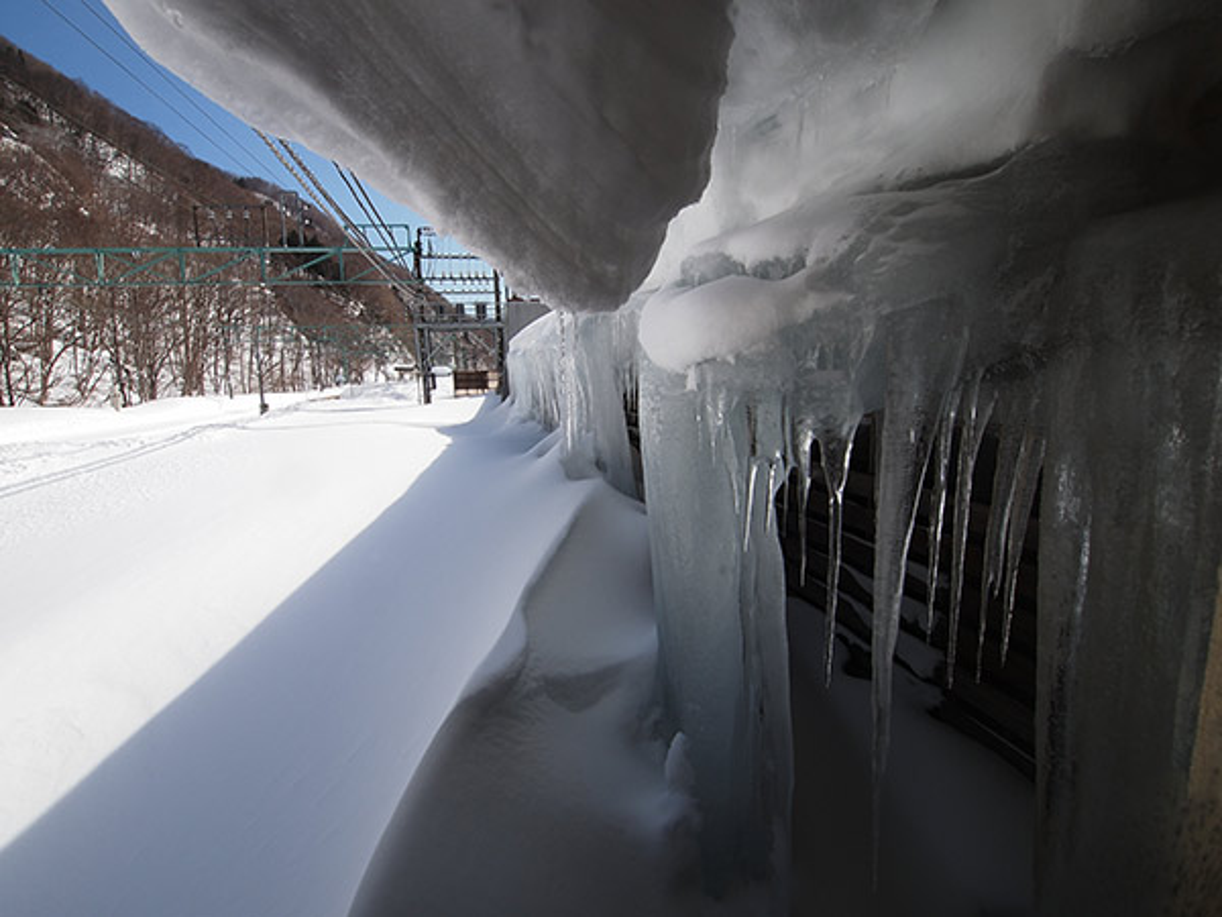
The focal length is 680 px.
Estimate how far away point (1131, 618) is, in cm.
115.4
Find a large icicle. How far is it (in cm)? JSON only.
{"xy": [901, 500], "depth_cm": 135.9}
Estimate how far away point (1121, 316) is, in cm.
107.2
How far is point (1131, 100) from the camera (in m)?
1.04
